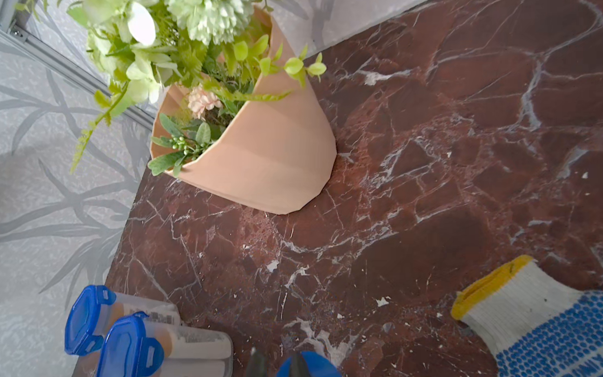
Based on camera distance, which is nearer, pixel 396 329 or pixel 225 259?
pixel 396 329

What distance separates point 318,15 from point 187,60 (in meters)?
0.368

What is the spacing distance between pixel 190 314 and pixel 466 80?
0.503 metres

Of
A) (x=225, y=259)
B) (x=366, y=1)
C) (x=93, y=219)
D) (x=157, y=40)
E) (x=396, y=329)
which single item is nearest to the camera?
(x=157, y=40)

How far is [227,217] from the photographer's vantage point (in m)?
0.486

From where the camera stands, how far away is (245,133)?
256 millimetres

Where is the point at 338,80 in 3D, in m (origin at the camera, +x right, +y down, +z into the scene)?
(0.057, -0.162, 0.466)

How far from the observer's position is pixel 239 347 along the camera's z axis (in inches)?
14.34

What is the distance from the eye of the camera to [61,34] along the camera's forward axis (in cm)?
60.5

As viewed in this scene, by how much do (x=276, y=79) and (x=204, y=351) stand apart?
309mm

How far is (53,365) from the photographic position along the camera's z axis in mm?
594

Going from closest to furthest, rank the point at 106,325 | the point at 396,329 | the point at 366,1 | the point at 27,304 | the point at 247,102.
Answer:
1. the point at 247,102
2. the point at 396,329
3. the point at 106,325
4. the point at 366,1
5. the point at 27,304

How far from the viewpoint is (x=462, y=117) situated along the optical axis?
33.3 centimetres

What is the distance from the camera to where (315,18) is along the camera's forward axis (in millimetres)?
512

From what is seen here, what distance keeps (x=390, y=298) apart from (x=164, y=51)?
0.969 feet

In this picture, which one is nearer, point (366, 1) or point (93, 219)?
point (366, 1)

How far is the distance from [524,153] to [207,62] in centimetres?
30.3

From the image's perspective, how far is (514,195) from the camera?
27.6cm

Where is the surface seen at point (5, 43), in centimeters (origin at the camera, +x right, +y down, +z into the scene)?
(-68.9, -31.5, 58.9)

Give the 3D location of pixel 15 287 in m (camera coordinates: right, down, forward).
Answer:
(-0.659, 0.211, 0.555)

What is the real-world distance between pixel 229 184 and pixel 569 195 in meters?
0.309

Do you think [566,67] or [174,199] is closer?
[566,67]

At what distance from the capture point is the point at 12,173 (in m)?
0.575
